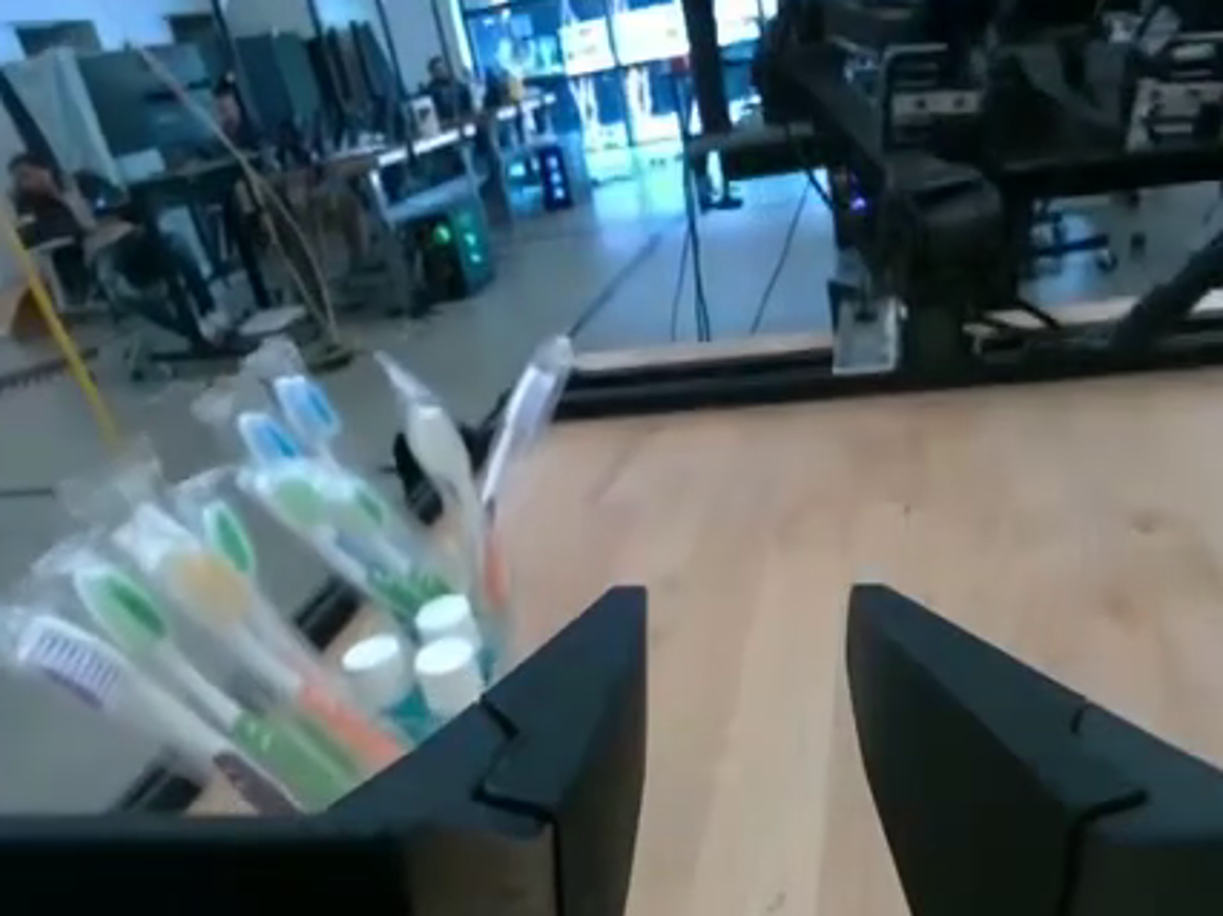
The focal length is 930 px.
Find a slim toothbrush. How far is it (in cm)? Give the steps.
Position in the image: (64, 656)
Edge pixels: (23, 628), (277, 785)
Span in the image = sqrt((277 - 23)**2 + (785 - 628)**2) = 299 px
True span ~ 8.6 cm
Depth = focal length * true span / span in the image = 930 * 8.6 / 299 = 26.7 cm
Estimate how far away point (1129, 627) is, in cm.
43.6
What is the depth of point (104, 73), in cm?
423.0
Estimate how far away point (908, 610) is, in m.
0.099
